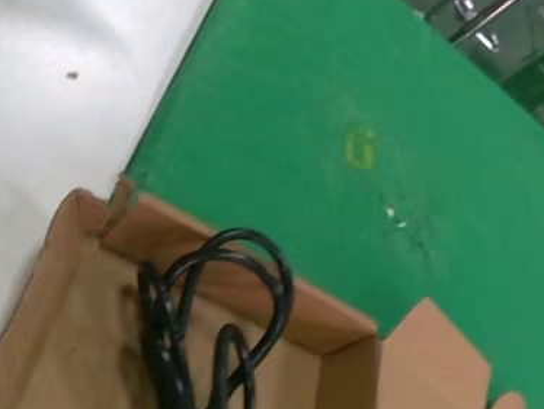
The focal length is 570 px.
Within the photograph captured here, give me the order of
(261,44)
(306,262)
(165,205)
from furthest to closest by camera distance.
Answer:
(261,44) → (306,262) → (165,205)

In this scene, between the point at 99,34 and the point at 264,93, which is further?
the point at 264,93

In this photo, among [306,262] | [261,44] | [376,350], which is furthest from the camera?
[261,44]

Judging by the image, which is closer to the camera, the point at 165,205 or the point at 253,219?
the point at 165,205

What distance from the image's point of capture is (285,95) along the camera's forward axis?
49.5cm

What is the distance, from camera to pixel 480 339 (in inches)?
20.34

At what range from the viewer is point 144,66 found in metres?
0.42

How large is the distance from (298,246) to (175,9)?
0.22 metres

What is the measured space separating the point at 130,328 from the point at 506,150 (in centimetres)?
57.4

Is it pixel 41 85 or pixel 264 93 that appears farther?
pixel 264 93

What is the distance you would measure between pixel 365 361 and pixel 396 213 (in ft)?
0.64

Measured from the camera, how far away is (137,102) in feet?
1.32

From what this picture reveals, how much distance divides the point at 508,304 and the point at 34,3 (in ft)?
1.63

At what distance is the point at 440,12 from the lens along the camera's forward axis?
115.98 inches

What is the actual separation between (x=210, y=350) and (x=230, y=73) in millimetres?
229

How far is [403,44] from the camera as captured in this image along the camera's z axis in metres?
0.67

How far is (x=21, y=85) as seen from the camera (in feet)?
1.16

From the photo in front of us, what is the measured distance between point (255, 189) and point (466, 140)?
34.6cm

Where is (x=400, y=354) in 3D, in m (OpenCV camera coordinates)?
(0.085, 0.099, 0.368)

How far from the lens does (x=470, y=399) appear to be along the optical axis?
439 millimetres

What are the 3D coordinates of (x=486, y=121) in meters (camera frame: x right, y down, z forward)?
(0.270, -0.104, 0.720)

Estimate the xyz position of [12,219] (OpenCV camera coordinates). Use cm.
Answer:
(-14.1, 0.8, 31.2)

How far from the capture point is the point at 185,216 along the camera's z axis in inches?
11.96
